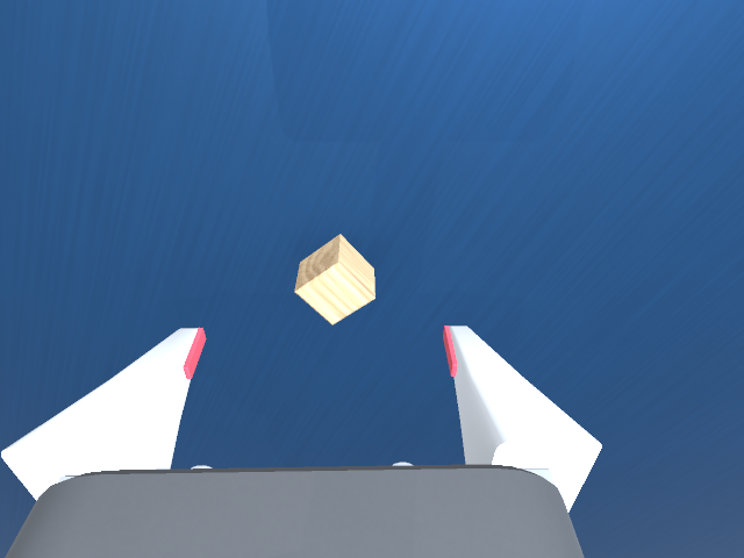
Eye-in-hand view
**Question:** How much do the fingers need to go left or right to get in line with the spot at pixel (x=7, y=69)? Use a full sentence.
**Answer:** To line the gripper up with the spot at pixel (x=7, y=69), it needs to move 0.077 m to the left.

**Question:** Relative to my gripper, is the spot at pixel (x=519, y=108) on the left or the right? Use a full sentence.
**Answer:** For alignment with the spot at pixel (x=519, y=108), the direction of travel is right.

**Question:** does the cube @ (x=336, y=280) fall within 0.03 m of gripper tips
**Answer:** yes

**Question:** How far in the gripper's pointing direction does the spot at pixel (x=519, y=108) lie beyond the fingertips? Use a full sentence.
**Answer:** The forward offset of the spot at pixel (x=519, y=108) from the gripper's fingertips along the approach axis is 0.030 m.

